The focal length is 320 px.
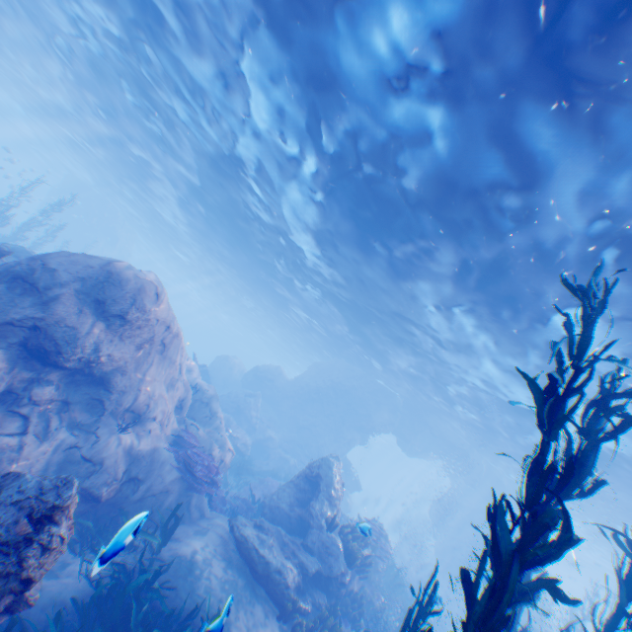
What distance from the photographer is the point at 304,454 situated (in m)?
28.0

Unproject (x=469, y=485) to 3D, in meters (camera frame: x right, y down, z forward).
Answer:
(13.96, 15.39, 28.72)

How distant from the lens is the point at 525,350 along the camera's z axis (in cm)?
1330

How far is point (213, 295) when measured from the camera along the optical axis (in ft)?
161

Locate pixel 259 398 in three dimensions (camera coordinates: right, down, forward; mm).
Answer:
(-4725, 6862, 26297)

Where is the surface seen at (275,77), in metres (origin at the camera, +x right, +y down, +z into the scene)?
(-1.32, -7.71, 10.21)

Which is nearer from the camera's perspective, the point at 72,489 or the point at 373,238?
the point at 72,489

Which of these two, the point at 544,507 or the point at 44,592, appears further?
the point at 44,592

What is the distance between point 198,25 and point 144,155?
1408cm

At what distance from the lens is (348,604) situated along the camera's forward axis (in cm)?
1073

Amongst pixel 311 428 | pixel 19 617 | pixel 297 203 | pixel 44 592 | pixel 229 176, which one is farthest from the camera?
pixel 311 428

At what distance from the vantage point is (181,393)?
12.8m

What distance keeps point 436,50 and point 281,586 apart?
536 inches

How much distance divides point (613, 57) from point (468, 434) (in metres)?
26.6

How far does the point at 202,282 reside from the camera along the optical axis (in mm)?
46125

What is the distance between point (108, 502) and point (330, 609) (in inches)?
279

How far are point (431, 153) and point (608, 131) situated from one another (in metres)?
3.83

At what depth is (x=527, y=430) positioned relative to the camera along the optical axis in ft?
62.8

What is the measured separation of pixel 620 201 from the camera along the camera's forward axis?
7.15 m

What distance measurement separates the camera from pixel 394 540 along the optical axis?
4906 cm

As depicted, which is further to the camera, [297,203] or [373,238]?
[297,203]

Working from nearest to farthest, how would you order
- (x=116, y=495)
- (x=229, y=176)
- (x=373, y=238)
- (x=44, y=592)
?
1. (x=44, y=592)
2. (x=116, y=495)
3. (x=373, y=238)
4. (x=229, y=176)

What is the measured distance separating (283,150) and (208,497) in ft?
44.4
